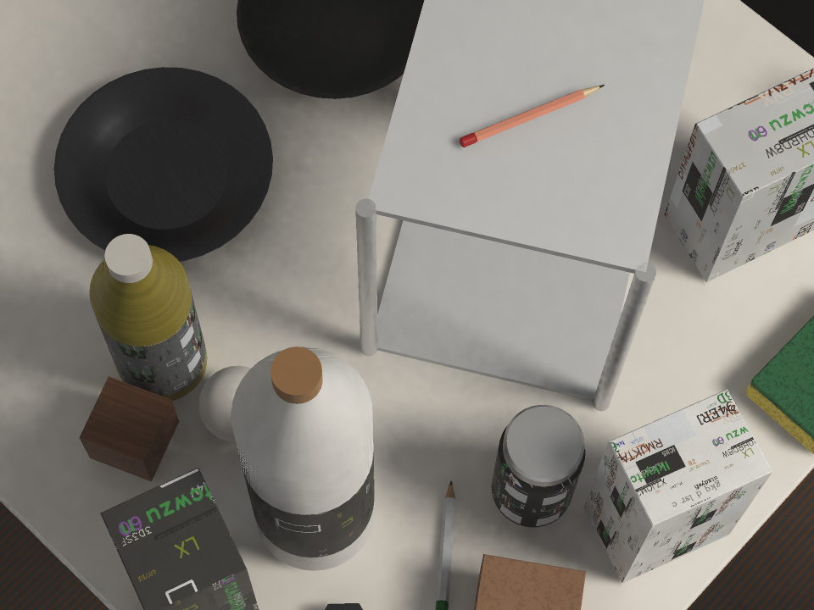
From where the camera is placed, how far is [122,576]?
4.373ft

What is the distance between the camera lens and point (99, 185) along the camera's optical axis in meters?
1.442

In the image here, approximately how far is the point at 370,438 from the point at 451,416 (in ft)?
0.791

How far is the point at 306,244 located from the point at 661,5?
36.1 centimetres

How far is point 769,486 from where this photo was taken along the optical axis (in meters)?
1.363

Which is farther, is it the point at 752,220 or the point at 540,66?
the point at 752,220

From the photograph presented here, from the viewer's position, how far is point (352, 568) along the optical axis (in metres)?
1.337

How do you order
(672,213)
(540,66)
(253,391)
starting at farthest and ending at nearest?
(672,213) > (540,66) > (253,391)

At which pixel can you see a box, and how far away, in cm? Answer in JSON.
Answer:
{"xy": [675, 485], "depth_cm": 119.3}

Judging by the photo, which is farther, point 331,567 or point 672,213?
point 672,213

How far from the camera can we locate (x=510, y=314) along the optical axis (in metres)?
1.406

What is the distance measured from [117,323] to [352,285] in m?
0.234

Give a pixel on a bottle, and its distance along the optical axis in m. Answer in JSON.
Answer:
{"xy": [307, 456], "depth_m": 1.106}

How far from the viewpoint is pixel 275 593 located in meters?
1.329

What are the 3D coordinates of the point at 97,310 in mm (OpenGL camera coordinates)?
(-212, -4, -1253)

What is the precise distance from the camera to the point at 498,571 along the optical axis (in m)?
1.277

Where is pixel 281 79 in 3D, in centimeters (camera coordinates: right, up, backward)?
(-10.0, 18.0, -145.4)

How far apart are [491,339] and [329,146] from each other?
0.686 ft

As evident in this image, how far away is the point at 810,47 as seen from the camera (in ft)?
5.950
